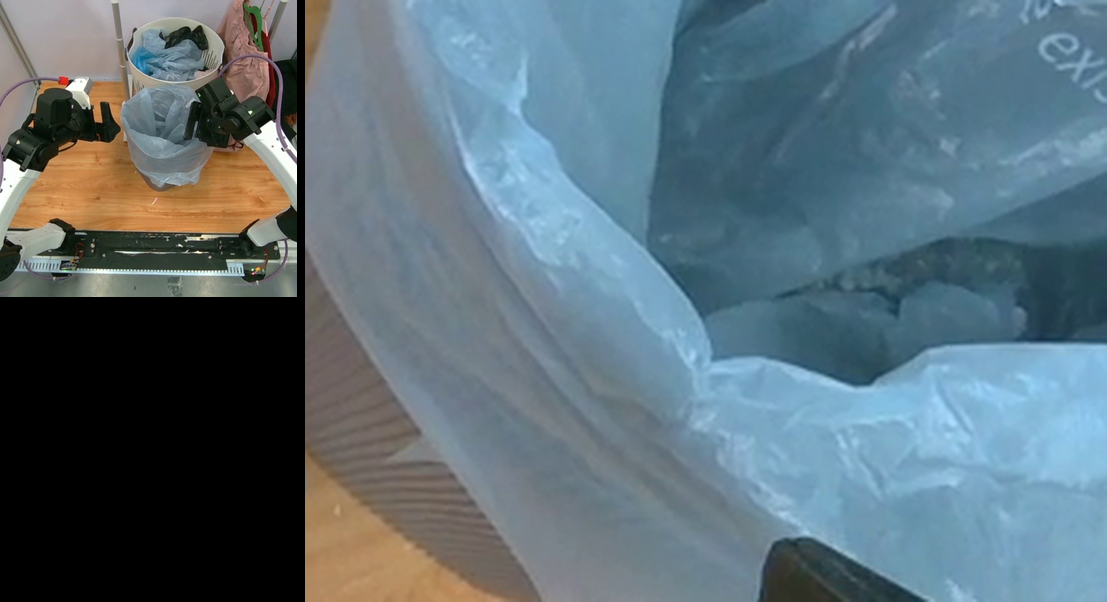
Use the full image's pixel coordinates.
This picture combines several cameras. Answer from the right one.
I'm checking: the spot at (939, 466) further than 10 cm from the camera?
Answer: Yes.
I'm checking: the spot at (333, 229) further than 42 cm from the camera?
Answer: No.
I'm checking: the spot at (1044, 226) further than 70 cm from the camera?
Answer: No.
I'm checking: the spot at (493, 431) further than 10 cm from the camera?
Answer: Yes.
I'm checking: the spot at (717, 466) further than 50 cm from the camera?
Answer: No.
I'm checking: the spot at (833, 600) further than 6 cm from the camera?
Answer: Yes.
